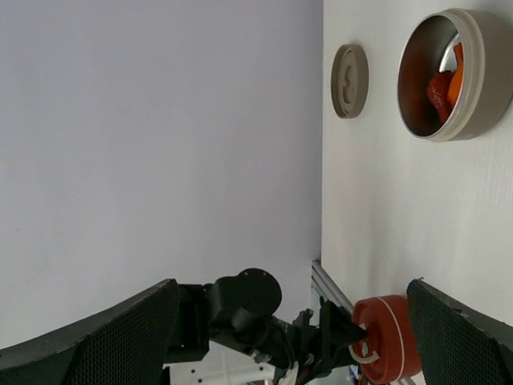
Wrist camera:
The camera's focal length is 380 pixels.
Pushing the tin located at column 484, row 54 rightward: does that bring it nearer the image centre?
Answer:
no
If you read the photo like a line of English text, does the tin located at column 484, row 54 come before or after the middle?
Answer:
after
